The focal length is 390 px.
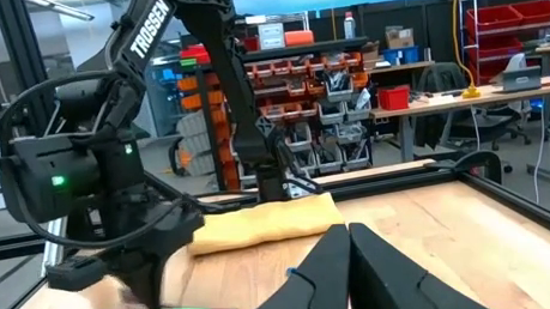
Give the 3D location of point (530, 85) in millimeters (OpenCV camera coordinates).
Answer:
(1607, -436, 2323)

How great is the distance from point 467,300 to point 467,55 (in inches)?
180.37

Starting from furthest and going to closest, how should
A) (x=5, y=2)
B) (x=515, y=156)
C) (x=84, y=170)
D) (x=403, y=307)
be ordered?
(x=515, y=156) → (x=5, y=2) → (x=84, y=170) → (x=403, y=307)

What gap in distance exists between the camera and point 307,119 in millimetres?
2309

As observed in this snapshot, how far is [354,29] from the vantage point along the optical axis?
2425 millimetres

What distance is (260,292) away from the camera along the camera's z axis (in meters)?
0.467

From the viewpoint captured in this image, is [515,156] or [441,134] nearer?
[441,134]

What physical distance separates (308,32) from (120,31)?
6.315 ft

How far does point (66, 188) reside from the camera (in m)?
0.365

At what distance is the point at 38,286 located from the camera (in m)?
0.595

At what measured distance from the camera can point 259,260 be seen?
55.4 cm

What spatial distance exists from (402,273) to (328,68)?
224.9cm

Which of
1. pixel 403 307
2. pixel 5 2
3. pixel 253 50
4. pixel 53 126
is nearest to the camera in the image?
pixel 403 307

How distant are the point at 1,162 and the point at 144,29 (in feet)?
0.691

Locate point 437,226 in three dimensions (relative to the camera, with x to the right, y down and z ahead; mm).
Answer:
(243, 108, 555)

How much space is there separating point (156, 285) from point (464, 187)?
55.3 centimetres

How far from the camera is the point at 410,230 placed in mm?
558

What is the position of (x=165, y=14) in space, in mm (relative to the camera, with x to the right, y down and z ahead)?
(-136, -175, 511)

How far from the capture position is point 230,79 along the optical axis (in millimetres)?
651

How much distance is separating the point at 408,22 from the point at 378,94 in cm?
226.2

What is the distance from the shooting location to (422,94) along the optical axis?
2689 millimetres

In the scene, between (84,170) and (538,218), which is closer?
(84,170)

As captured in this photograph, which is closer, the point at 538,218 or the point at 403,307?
the point at 403,307
